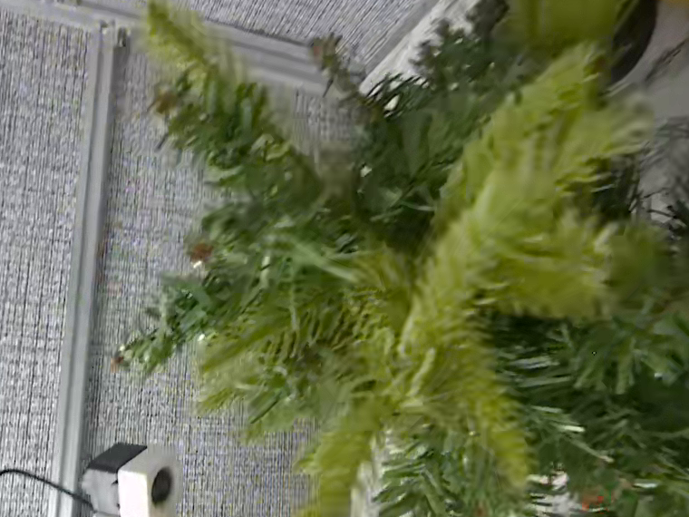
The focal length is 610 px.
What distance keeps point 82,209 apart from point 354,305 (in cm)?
72.9

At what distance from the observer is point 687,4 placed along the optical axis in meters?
0.491

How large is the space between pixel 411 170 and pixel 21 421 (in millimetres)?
715

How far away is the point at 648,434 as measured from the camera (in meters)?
0.224

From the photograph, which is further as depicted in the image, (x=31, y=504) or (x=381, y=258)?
(x=31, y=504)

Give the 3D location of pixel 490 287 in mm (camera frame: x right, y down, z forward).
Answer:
(30, 6, 134)

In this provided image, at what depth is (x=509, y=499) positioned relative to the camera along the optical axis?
0.722 ft

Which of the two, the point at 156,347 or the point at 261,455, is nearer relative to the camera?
the point at 156,347

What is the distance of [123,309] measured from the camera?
2.689 ft

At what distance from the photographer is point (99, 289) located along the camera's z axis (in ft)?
2.657

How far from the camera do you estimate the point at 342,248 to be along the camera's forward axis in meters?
0.178

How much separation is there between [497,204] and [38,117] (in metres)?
0.854

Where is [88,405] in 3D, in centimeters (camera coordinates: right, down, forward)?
(-34.8, 18.6, 77.0)

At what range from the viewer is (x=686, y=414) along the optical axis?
0.746ft

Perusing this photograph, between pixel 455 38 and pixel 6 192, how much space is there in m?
0.729

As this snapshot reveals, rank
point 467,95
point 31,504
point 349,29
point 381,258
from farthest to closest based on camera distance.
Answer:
point 349,29
point 31,504
point 467,95
point 381,258

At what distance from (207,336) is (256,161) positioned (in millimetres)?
63

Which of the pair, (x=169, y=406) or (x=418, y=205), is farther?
(x=169, y=406)

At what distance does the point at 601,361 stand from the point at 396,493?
9.7cm

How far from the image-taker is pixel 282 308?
0.190 metres

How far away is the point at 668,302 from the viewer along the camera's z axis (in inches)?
7.57

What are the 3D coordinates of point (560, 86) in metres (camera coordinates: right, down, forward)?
(0.047, -0.035, 0.149)

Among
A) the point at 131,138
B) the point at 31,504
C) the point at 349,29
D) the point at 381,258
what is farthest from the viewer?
the point at 349,29
